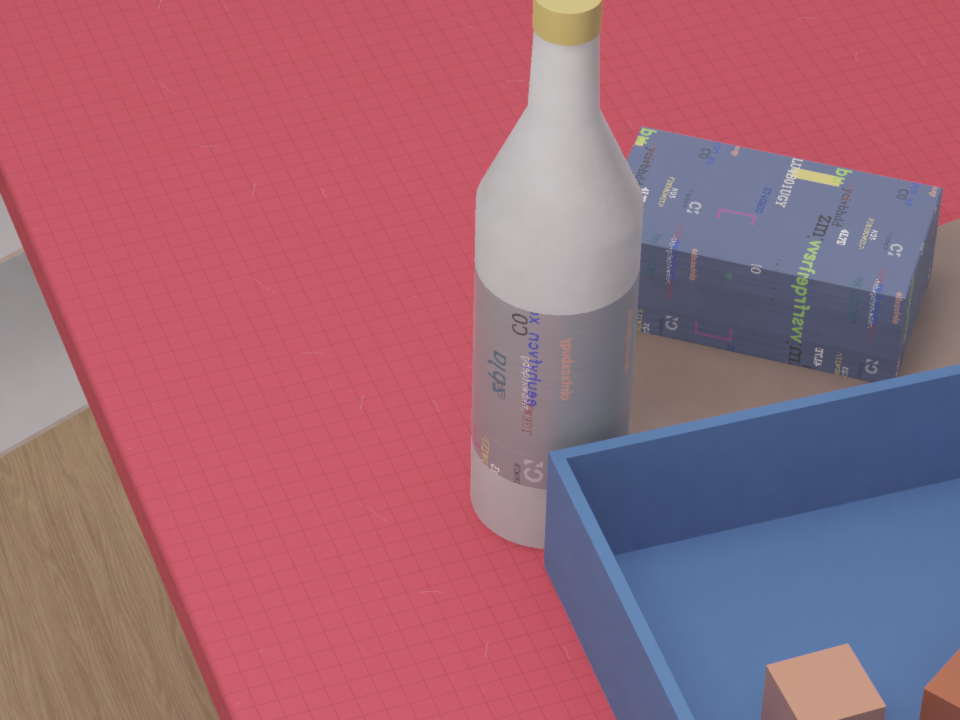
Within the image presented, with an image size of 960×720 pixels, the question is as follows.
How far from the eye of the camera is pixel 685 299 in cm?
170.9

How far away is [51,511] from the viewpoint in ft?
9.306

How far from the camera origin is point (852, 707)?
148.6cm

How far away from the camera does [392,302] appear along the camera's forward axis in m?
1.751

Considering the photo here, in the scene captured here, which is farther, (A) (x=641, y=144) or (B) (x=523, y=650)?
(A) (x=641, y=144)

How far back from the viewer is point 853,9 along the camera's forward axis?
76.70 inches

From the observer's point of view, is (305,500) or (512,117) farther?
(512,117)

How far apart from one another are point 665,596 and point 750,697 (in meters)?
0.073

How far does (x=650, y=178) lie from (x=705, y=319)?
0.261ft

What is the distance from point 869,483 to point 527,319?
0.217m

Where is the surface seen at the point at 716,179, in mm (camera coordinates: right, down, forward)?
(122, -93, 1730)

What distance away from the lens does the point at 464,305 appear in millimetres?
1750

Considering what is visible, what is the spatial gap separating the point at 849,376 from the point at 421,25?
372mm

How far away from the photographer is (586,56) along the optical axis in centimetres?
145.0

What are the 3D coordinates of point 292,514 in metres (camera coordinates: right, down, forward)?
(-0.091, 0.075, 1.634)

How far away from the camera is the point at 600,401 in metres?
1.560

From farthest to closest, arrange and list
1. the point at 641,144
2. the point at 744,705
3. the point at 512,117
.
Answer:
the point at 512,117, the point at 641,144, the point at 744,705
